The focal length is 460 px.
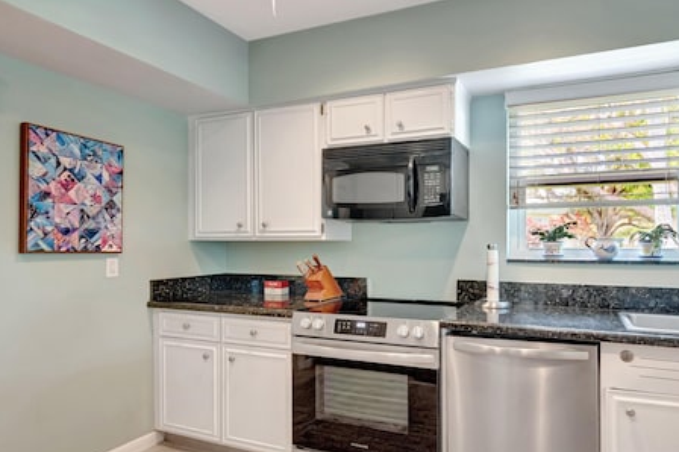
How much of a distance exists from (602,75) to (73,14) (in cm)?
251

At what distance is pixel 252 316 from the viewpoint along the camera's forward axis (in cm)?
263

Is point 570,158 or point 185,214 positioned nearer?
point 570,158

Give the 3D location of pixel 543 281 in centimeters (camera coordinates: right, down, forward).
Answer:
(116, 31, 251)

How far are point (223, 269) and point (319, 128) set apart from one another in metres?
1.38

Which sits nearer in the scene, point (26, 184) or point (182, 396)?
point (26, 184)

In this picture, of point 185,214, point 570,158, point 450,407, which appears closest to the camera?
point 450,407

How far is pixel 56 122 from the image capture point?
258 cm

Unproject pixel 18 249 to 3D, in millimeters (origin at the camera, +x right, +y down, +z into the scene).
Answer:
(-1539, 120, 2387)

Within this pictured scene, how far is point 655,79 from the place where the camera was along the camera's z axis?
7.50 ft

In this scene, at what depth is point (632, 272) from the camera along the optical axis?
2304 mm

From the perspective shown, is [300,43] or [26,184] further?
[300,43]

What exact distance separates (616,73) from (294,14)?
176 centimetres

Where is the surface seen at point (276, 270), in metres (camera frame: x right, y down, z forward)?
(-0.44, 0.33, 3.37)

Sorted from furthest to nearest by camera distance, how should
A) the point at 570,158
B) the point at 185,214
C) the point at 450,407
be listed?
the point at 185,214
the point at 570,158
the point at 450,407

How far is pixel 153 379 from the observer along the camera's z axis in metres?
3.02

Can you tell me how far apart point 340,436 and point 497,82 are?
6.72 feet

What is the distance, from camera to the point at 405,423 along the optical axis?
213 centimetres

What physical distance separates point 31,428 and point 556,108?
3226mm

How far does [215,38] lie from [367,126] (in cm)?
103

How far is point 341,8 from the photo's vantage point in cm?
257

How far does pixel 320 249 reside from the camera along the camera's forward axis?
3190 mm

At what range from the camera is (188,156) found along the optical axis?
3344 mm
